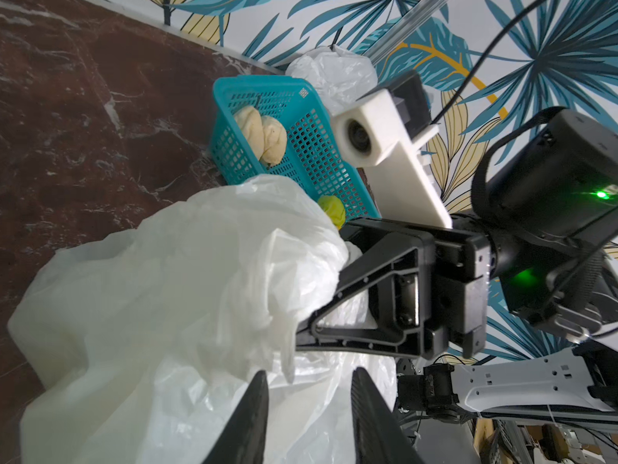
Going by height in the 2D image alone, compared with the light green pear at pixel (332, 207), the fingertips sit lower.
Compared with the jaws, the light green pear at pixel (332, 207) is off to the right.
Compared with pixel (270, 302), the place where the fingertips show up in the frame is lower.
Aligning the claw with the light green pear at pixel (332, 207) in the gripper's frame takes 4.3 centimeters to the right and 10.5 centimeters down.
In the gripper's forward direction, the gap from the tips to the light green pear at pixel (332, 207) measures 41.8 centimeters.
